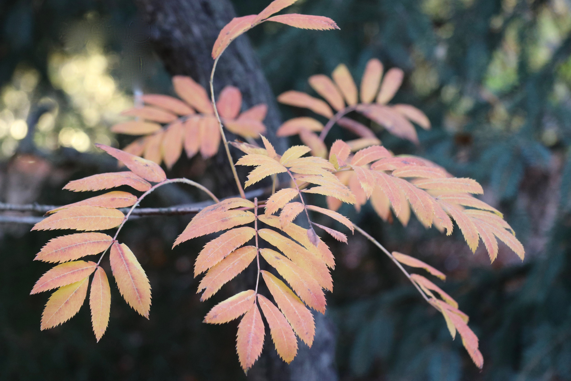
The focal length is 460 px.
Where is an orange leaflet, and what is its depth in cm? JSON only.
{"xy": [81, 218], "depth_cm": 22.2}
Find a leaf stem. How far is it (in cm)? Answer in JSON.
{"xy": [221, 131], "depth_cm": 27.3}
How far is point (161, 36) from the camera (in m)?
0.372
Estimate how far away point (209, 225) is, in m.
0.217
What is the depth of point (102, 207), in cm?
23.5
